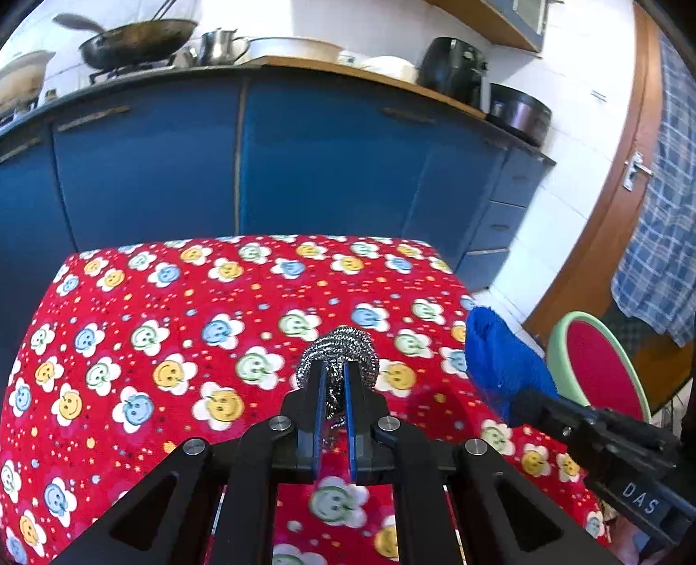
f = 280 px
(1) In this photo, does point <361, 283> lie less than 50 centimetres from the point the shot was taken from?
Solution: yes
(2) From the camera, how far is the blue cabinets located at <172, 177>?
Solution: 41.8 centimetres
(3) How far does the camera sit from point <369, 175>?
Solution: 62.6 centimetres
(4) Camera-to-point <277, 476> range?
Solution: 6.0 centimetres
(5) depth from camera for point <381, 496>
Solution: 14.8 centimetres
